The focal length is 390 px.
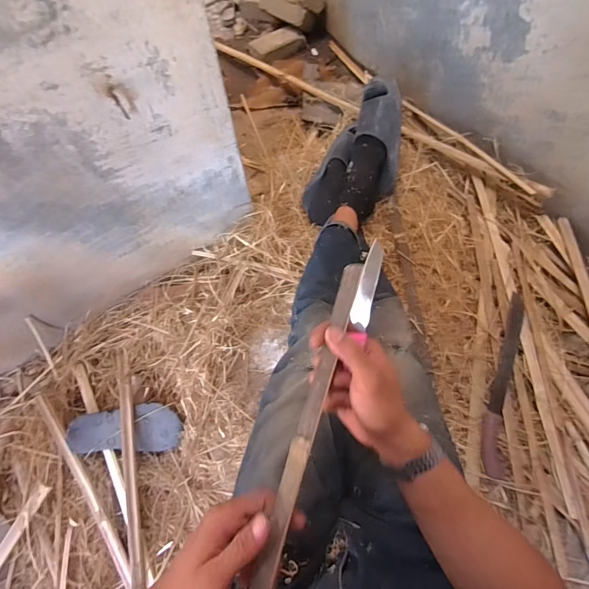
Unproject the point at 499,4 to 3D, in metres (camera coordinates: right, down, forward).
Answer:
(0.484, -0.686, 0.915)

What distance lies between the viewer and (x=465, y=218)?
1.016 meters

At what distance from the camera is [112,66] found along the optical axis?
0.595m

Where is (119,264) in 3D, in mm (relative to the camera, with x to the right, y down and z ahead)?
(-423, -72, 934)

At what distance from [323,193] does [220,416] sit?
62.9 cm

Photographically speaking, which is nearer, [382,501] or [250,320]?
[382,501]

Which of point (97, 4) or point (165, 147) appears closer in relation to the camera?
point (97, 4)

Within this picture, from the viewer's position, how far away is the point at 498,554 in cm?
37.9

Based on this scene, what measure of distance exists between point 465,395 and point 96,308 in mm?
930

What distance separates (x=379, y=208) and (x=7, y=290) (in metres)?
0.904

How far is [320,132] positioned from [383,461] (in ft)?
3.332

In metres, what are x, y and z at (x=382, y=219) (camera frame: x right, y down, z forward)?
(0.238, -0.203, 1.048)

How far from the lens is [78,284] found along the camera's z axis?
3.023 feet

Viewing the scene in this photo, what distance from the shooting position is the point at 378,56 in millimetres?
1362

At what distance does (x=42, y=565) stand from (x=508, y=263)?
4.093ft

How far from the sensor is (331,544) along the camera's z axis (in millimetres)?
501

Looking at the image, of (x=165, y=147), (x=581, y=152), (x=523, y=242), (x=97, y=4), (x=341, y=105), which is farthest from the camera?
(x=341, y=105)

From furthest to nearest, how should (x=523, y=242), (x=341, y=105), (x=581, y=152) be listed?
1. (x=341, y=105)
2. (x=523, y=242)
3. (x=581, y=152)

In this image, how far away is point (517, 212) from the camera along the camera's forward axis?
1035 mm

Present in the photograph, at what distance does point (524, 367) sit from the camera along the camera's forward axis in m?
0.869

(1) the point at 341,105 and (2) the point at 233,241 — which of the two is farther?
(1) the point at 341,105

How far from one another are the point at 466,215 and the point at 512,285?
0.723 ft

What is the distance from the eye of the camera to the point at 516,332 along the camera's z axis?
0.903 m
